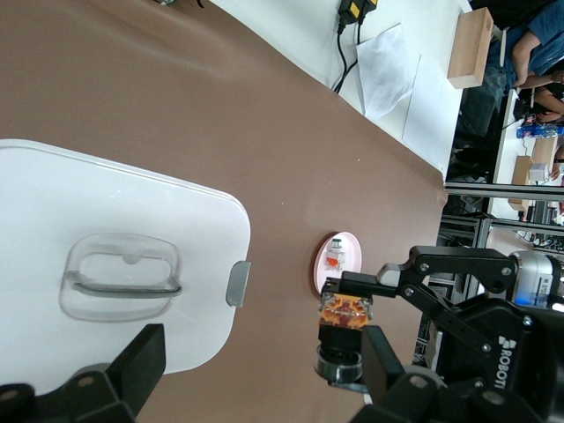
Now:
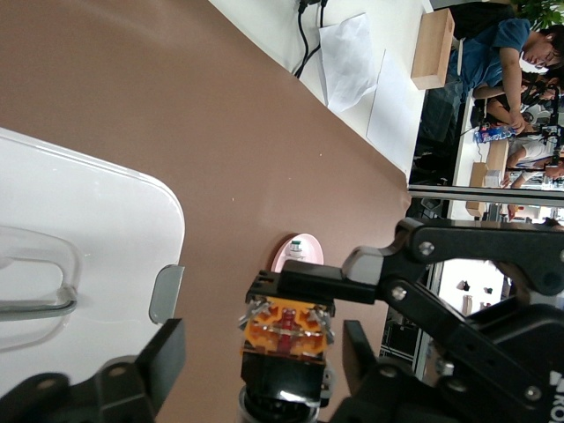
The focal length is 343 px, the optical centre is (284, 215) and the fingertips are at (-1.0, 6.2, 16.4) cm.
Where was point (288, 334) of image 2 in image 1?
[346, 314]
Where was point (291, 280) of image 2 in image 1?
[347, 284]
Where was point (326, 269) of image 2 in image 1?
[367, 276]
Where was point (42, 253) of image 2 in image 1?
[157, 252]
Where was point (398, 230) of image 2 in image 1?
[411, 253]
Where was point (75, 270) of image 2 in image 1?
[177, 265]
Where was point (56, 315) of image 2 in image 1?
[166, 297]
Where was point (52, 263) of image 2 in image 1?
[163, 259]
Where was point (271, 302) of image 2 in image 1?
[336, 296]
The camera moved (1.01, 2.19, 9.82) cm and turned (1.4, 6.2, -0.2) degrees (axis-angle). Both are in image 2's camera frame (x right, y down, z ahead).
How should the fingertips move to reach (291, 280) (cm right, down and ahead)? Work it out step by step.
In image 1: (347, 284)
Lens distortion: small, but the shift is too small to rely on once the turn is undone
Estimated depth ≈ 14.9 cm
Right of the camera = (x − centre x) × depth / focal length = (291 − 284) × 14.9 / 343 = 0.3 cm
Down from the camera = (y − centre y) × depth / focal length = (280 − 215) × 14.9 / 343 = 2.8 cm
From the fingertips = (right, down, depth) − fingertips = (0.3, 2.8, 14.9) − (-1.0, 6.2, 16.4) = (1.3, -3.4, -1.5) cm
Between the fingers? no
